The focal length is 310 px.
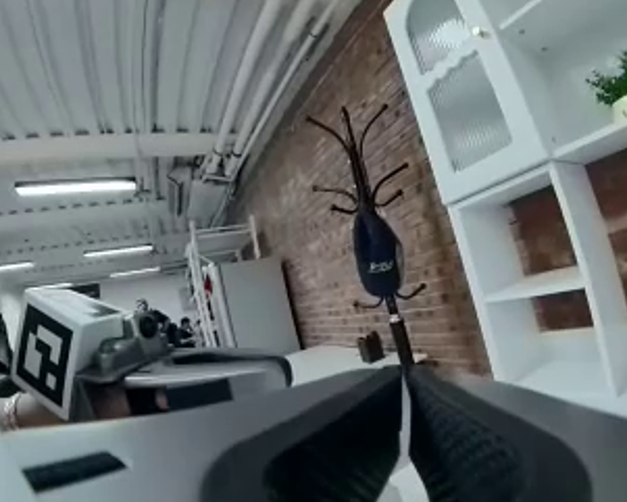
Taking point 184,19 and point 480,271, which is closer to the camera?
point 480,271

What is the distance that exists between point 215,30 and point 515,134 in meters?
2.223

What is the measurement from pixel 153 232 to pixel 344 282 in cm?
415.6

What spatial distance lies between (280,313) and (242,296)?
1.096 ft

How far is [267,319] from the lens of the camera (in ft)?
8.605

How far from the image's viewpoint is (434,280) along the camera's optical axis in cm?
124.6

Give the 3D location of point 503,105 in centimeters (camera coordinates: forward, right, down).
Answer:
(52.8, 38.4, -30.5)

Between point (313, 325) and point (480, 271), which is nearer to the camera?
point (480, 271)

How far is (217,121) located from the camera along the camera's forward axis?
3132 millimetres

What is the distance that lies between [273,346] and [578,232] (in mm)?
2415

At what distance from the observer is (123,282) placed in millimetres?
4939

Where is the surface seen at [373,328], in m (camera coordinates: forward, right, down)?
(1.731, 0.322, 0.435)

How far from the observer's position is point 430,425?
94 millimetres

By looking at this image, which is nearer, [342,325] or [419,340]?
[419,340]

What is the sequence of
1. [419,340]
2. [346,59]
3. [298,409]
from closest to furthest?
1. [298,409]
2. [419,340]
3. [346,59]

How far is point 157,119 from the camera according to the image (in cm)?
289.7

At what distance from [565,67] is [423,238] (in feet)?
2.777

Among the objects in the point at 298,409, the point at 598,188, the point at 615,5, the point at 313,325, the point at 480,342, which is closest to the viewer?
the point at 298,409

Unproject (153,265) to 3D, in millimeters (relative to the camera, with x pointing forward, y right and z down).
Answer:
(5091, -2574, 267)

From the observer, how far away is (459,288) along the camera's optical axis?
113.0 cm

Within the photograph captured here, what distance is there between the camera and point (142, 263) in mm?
5030

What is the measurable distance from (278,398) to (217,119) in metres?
3.424

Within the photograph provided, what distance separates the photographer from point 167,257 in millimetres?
5162
